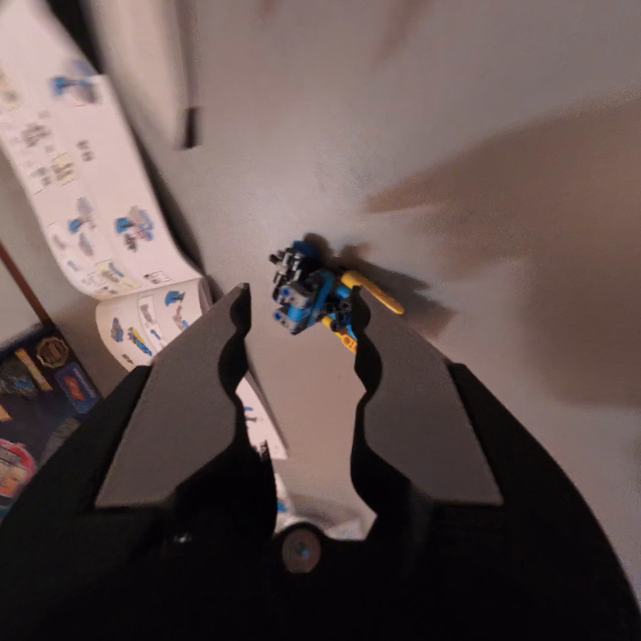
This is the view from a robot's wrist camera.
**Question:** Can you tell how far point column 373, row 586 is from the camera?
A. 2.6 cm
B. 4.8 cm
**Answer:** B

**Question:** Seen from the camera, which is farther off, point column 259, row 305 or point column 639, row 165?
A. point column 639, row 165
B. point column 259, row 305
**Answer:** B

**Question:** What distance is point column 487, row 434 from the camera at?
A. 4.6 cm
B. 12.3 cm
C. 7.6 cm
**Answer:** C

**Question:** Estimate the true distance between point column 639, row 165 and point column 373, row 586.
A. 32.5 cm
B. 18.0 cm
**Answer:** B

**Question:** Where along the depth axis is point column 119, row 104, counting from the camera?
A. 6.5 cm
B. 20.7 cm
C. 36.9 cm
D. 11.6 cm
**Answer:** B

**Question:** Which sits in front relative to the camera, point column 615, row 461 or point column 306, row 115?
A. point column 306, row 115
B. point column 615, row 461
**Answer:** A

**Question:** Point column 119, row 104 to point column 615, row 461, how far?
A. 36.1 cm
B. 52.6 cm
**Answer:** A

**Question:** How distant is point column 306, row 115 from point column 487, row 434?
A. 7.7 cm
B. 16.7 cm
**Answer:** B

